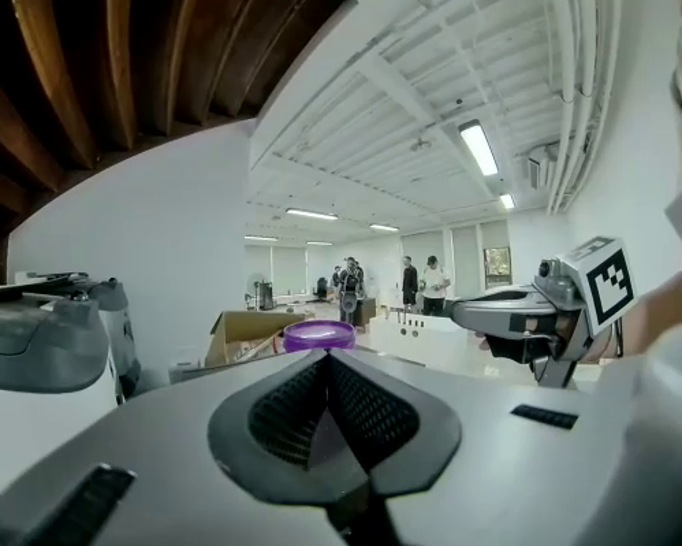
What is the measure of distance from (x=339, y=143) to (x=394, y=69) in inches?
44.00

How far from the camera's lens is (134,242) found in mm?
936

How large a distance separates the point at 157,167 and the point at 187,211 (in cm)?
38.0

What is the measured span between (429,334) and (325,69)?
3328mm

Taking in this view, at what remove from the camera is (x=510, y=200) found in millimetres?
3277

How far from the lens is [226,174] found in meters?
1.361

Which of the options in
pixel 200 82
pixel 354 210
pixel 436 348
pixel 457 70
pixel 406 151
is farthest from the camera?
pixel 354 210

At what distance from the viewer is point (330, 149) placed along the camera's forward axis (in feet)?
7.383

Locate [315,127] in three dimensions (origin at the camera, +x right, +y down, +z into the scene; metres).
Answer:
(-0.252, -1.498, 1.800)

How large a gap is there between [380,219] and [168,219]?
4558 millimetres

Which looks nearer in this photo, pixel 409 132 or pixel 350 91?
pixel 350 91

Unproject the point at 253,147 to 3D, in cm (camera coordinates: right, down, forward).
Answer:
(-85.0, -121.9, 166.6)

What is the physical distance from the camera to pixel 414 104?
1.267 m

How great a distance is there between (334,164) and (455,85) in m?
1.800

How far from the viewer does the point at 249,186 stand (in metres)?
3.059

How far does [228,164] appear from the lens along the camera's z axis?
1363mm

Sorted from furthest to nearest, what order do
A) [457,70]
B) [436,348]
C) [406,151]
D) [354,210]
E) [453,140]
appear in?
[354,210] → [436,348] → [406,151] → [453,140] → [457,70]

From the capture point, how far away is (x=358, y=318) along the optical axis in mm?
4671

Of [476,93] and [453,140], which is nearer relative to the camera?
[476,93]

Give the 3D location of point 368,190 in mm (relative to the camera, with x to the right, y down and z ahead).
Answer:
(514, -1477, 3526)

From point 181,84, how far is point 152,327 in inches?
61.46

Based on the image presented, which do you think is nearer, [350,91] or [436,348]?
[350,91]

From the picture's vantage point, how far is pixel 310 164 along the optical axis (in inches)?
102.01
